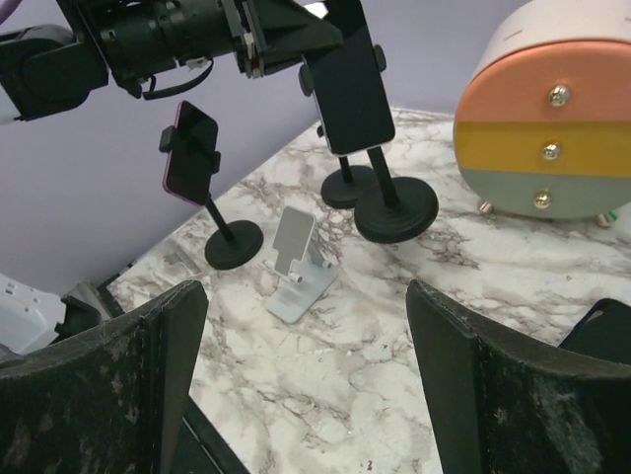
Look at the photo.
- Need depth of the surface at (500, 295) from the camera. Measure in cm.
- 48.9 centimeters
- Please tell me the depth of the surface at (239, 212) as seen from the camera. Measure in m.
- 0.783 meters
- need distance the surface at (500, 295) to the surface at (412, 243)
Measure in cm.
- 15.0 centimeters
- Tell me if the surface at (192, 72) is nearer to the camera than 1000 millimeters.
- yes
